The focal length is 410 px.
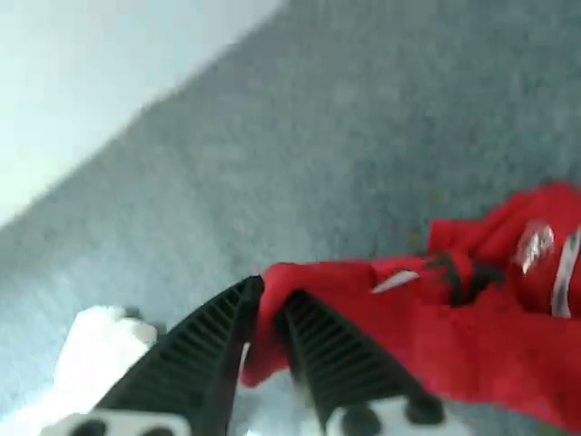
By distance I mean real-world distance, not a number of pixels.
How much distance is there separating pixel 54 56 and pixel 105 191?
0.516ft

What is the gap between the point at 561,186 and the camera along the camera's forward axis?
27.3 centimetres

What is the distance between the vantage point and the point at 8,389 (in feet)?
1.496

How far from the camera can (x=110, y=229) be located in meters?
0.455

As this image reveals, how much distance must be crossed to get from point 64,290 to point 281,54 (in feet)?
1.151

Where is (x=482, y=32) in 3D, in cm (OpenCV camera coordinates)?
(16.6, -16.0, 35.2)

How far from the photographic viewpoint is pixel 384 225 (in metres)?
0.338

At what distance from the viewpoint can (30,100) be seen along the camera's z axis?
1.272ft

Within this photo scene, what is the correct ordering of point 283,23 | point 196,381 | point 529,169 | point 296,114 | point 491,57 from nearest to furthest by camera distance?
point 196,381
point 529,169
point 491,57
point 296,114
point 283,23

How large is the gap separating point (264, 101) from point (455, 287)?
274mm

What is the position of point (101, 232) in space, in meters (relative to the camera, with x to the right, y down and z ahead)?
(-0.209, 0.016, 0.459)

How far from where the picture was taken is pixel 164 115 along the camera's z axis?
47.0 centimetres

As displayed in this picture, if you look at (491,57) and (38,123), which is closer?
(491,57)

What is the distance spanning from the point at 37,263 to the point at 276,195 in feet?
1.024

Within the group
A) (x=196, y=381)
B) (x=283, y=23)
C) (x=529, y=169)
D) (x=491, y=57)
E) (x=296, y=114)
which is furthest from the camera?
(x=283, y=23)

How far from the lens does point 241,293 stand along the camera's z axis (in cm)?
12.6

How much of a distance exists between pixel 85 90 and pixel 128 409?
1.328 feet

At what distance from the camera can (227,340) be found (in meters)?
0.102

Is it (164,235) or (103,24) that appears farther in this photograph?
(164,235)

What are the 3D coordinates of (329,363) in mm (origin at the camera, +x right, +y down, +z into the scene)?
(9, 33, 93)

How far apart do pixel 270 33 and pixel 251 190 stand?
0.595 ft

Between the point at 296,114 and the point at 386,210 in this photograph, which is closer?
the point at 386,210

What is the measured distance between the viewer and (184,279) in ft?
1.309
